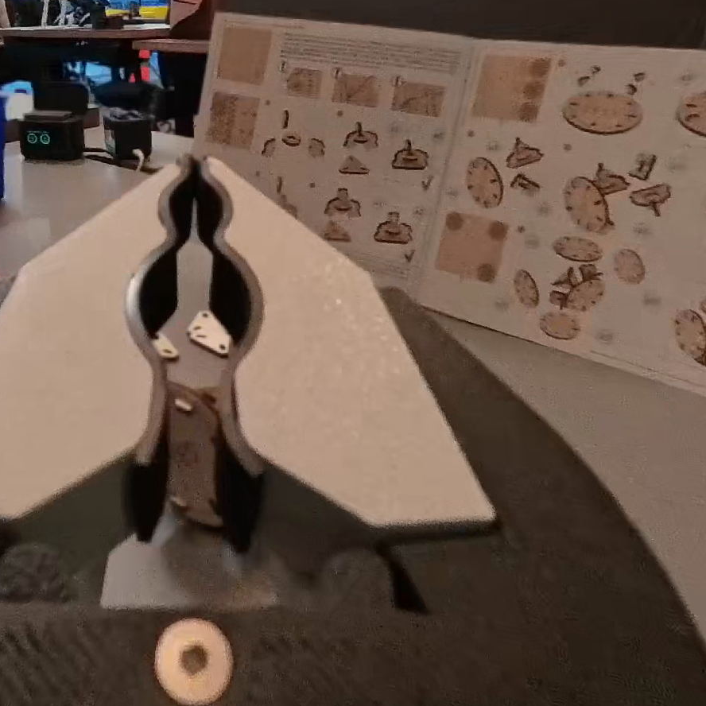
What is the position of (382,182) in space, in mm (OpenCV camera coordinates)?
(17, -113, 419)

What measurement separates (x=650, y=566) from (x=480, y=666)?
23mm

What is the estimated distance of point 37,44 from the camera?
2.569m

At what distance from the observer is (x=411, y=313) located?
95 mm

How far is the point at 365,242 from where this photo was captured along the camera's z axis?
431 millimetres

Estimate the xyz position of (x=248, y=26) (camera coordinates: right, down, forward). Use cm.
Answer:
(-7.0, -22.9, 41.0)

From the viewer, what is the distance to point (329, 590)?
6.5 cm

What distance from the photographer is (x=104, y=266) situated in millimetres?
91

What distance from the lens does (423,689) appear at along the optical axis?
2.26 inches

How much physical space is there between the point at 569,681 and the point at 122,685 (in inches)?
1.43

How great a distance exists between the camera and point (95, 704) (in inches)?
1.99

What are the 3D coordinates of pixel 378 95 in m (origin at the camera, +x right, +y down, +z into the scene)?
(0.016, -0.168, 0.404)

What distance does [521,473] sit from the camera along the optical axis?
79mm

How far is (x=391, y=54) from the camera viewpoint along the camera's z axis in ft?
1.294
